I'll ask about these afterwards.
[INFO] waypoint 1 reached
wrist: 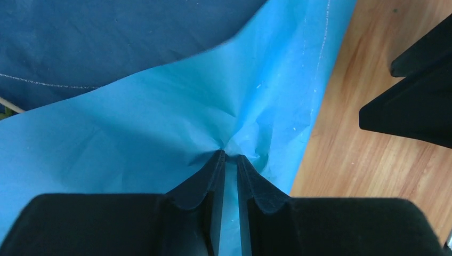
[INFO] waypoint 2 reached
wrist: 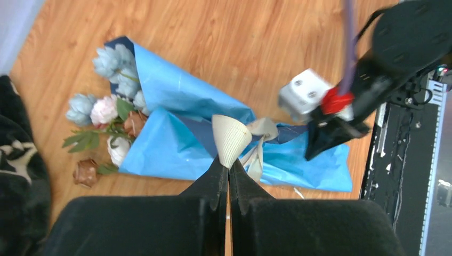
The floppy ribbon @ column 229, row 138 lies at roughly 13 cm from the camera.
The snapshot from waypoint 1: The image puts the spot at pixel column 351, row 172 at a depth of 18 cm.
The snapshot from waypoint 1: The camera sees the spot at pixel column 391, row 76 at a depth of 17 cm.
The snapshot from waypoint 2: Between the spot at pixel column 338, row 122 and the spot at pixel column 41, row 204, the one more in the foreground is the spot at pixel column 338, row 122.
